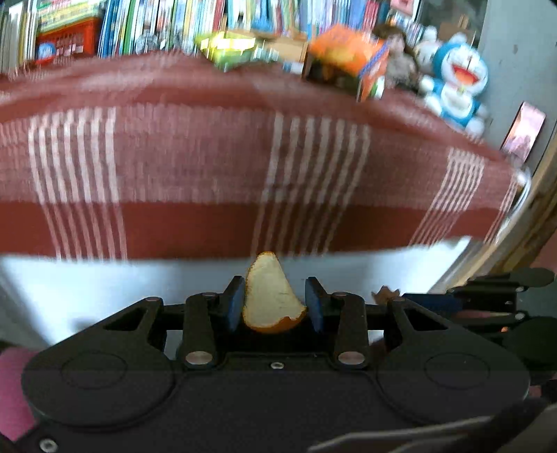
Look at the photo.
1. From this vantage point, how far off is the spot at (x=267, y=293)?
The spot at (x=267, y=293) sits about 13.7 centimetres away.
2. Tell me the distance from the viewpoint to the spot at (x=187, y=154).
About 18.5 centimetres.
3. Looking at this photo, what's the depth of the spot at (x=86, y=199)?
Depth: 17.9 centimetres.
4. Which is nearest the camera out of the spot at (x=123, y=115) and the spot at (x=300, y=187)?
The spot at (x=123, y=115) is nearer the lens.
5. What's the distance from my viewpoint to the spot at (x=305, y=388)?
The depth is 4.9 centimetres.
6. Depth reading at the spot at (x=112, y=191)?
It's 18.3 centimetres away.
